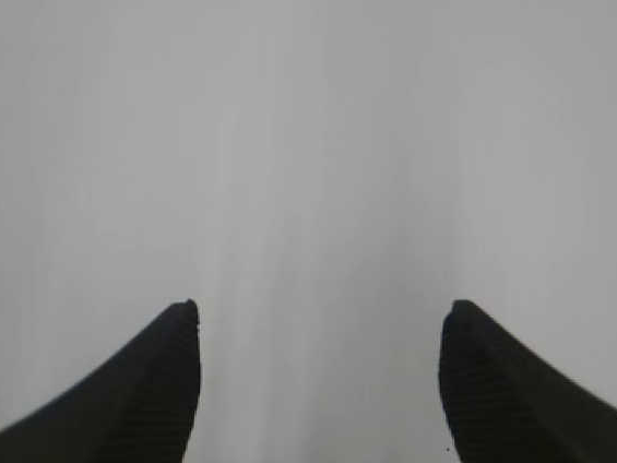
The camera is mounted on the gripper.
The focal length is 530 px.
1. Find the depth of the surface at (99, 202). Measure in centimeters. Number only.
32.2
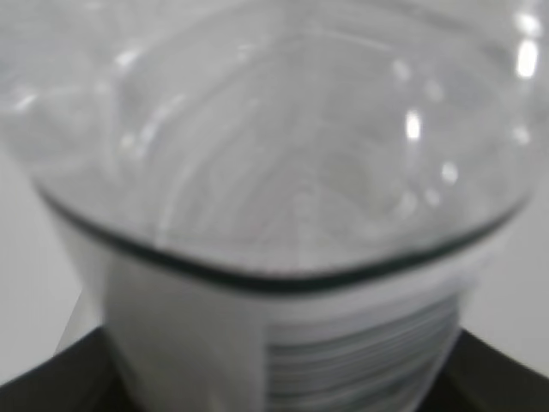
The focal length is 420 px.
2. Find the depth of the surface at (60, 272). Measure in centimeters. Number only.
44.1
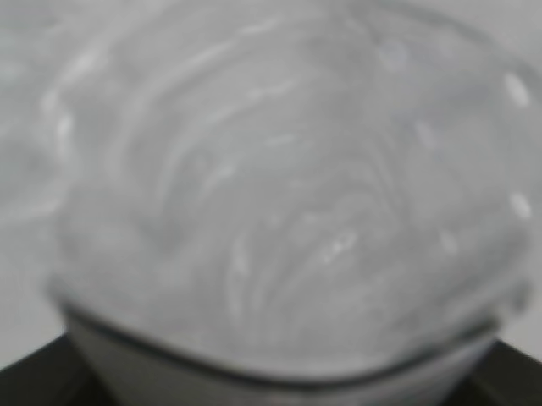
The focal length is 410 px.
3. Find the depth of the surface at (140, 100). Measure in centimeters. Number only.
27.9
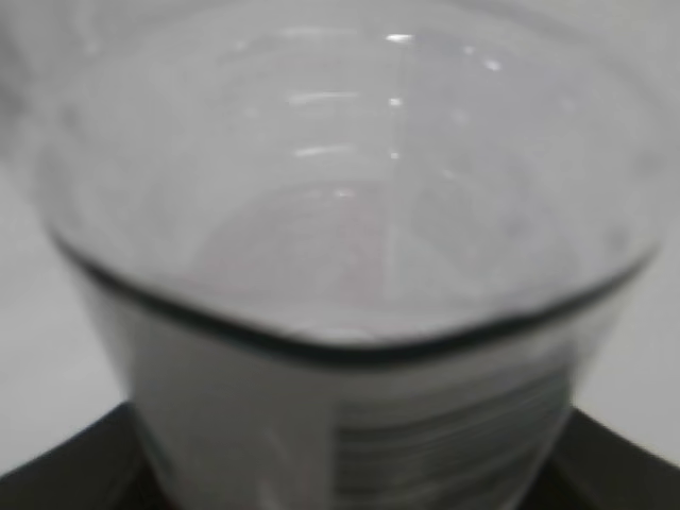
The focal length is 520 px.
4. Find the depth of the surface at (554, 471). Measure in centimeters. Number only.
6.6
